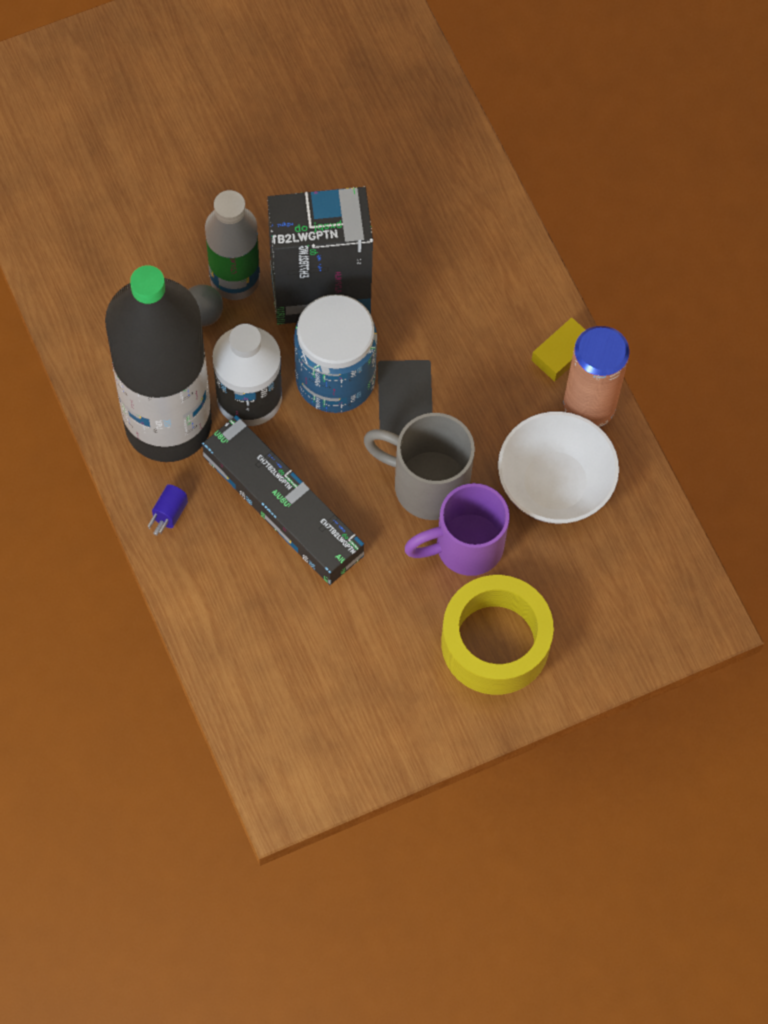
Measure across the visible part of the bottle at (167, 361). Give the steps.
Actual span ~ 8.5 cm
Edge pixels: (114, 371), (204, 355)
Span in the image = sqrt((204 - 114)**2 + (371 - 355)**2) = 91 px
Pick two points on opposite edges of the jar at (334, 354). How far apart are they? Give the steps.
Actual span ~ 7.8 cm
Edge pixels: (295, 354), (375, 354)
Span in the image = 375 - 295 = 80 px
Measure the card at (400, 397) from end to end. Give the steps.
Actual span ~ 5.3 cm
Edge pixels: (379, 398), (431, 396)
Span in the image = sqrt((431 - 379)**2 + (398 - 396)**2) = 52 px
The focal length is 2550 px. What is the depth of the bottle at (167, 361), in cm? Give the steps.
Depth = focal length * actual span / span in the image = 2550 * 8.5 / 91 = 238.2 cm
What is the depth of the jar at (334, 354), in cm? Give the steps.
Depth = focal length * actual span / span in the image = 2550 * 7.8 / 80 = 248.6 cm
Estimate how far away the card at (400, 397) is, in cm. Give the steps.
Depth = focal length * actual span / span in the image = 2550 * 5.3 / 52 = 259.9 cm
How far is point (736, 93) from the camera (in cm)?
350.0
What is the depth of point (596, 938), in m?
3.059
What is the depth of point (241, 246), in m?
2.510
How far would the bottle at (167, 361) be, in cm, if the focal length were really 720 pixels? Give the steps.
Depth = focal length * actual span / span in the image = 720 * 8.5 / 91 = 67.3 cm
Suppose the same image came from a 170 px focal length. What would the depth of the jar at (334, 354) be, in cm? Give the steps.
Depth = focal length * actual span / span in the image = 170 * 7.8 / 80 = 16.6 cm
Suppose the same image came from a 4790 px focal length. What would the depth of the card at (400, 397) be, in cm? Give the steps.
Depth = focal length * actual span / span in the image = 4790 * 5.3 / 52 = 488.2 cm
